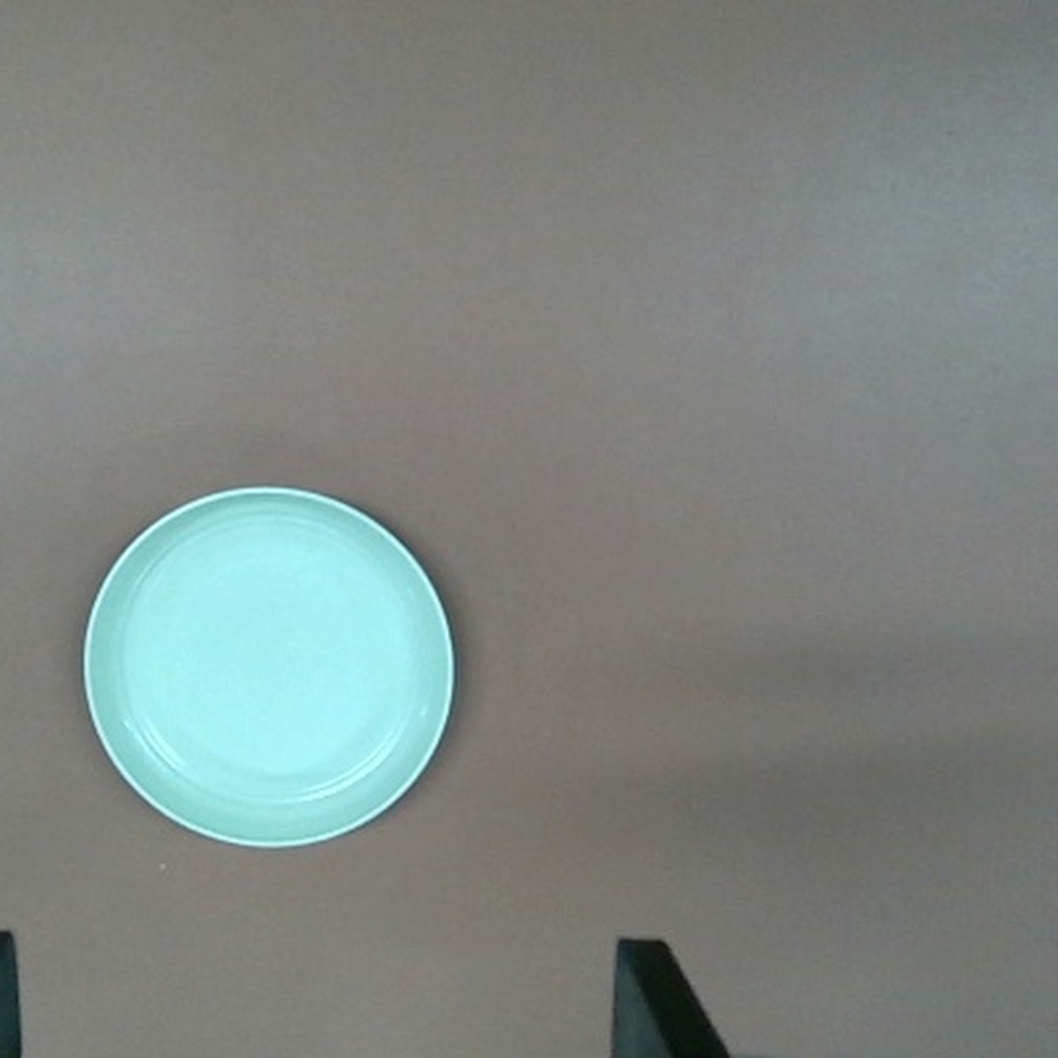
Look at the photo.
- Looking at the picture, what's the actual width of the blue plate? Roughly is fine. Tell me briefly.
- The breadth of the blue plate is about 20cm.
